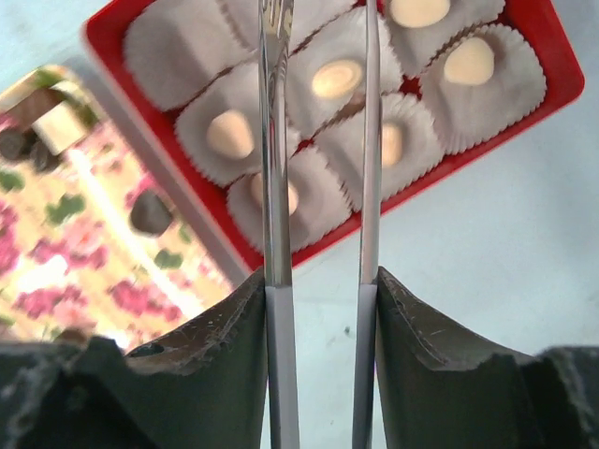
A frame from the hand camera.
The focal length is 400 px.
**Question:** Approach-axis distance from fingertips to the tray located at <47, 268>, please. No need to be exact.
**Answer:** 0.11m

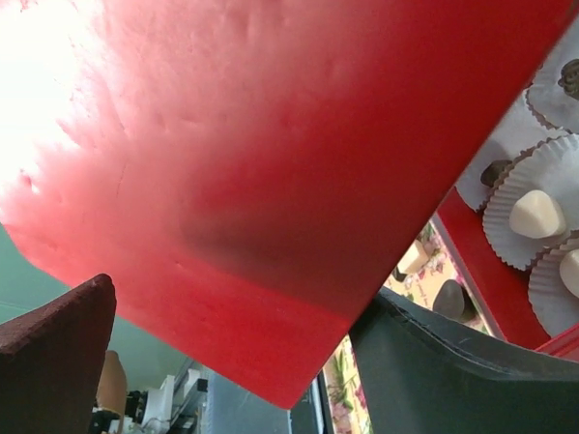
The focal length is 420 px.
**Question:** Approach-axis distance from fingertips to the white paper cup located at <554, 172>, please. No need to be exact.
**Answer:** 0.12m

